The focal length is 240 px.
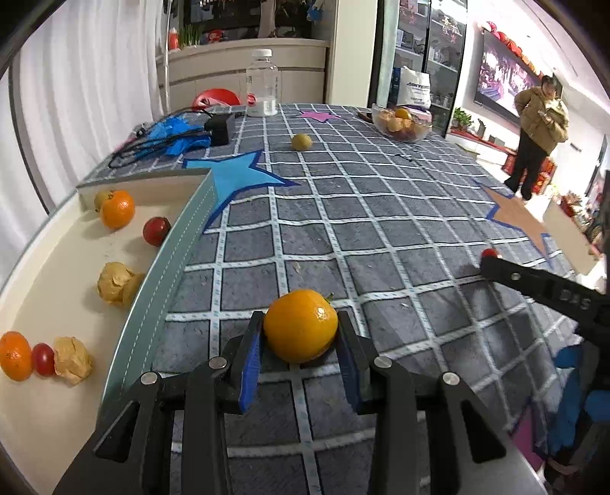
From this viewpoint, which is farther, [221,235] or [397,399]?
[221,235]

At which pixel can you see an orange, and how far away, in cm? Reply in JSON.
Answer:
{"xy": [300, 324], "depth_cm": 9.6}

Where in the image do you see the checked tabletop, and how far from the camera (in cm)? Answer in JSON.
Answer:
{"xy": [381, 213], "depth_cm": 20.2}

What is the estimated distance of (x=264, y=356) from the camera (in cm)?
11.5

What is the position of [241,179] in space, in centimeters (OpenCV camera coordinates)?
(-6.1, -8.6, 23.4)

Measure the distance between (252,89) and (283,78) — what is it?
1.149 m

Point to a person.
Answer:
(538,133)

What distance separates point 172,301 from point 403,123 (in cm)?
44.9

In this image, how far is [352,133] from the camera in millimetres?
372

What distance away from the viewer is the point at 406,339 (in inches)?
4.81

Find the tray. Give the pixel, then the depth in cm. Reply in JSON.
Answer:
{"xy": [168, 274], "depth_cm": 12.6}

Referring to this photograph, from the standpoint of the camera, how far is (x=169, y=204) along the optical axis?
0.198 meters

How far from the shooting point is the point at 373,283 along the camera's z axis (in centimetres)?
15.0

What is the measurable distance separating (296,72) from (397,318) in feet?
5.343

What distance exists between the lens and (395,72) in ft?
3.843

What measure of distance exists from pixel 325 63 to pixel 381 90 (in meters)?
0.421

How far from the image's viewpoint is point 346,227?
0.616 feet

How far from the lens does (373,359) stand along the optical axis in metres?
0.079

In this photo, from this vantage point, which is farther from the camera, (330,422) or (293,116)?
(293,116)

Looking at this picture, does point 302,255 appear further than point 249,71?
No

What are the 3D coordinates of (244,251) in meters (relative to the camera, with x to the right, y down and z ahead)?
(-0.039, -0.006, 0.166)
